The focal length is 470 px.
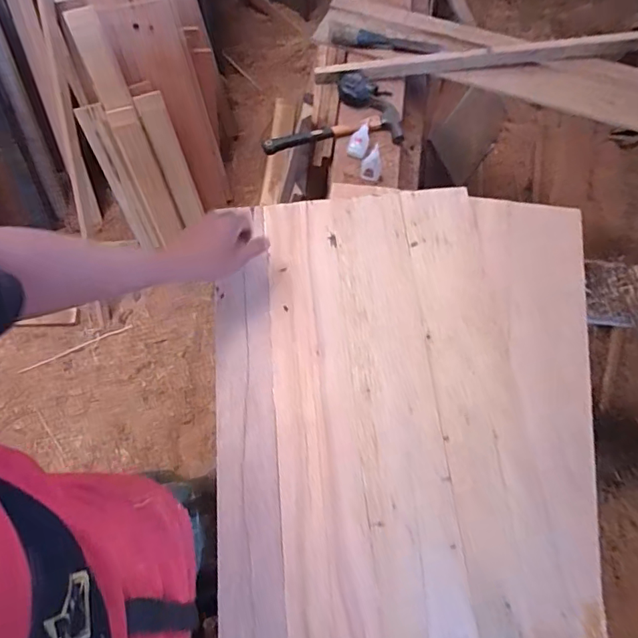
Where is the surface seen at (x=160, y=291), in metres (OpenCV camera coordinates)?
(-0.549, -0.092, 1.630)

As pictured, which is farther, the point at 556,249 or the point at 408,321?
the point at 556,249

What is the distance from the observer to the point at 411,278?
0.72 m

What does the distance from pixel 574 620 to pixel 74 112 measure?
1.67 metres

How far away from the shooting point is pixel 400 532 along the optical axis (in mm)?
574

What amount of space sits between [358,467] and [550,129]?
4.810ft

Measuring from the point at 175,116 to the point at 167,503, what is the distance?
1471mm

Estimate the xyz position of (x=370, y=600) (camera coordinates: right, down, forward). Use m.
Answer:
(0.060, 0.329, 0.547)

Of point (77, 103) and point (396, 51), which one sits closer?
point (396, 51)

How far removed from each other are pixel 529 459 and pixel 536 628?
0.612 ft

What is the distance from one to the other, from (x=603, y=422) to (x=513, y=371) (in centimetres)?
103.1

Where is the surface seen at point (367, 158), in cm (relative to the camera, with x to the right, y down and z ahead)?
(8.9, -29.8, 89.6)

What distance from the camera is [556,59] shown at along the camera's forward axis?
1.08m

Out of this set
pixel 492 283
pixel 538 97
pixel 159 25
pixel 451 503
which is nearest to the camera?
pixel 451 503

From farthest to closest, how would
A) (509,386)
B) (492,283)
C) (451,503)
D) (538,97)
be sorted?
1. (538,97)
2. (492,283)
3. (509,386)
4. (451,503)

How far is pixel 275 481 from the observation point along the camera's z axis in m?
0.59

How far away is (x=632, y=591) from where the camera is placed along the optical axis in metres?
1.16

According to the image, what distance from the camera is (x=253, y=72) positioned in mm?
2051

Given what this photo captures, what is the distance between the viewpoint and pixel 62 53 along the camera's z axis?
1416 mm

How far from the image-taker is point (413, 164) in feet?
3.64

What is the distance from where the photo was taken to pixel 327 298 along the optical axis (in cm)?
70.1

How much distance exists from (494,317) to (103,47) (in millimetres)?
1323

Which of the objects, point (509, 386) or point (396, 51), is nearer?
point (509, 386)
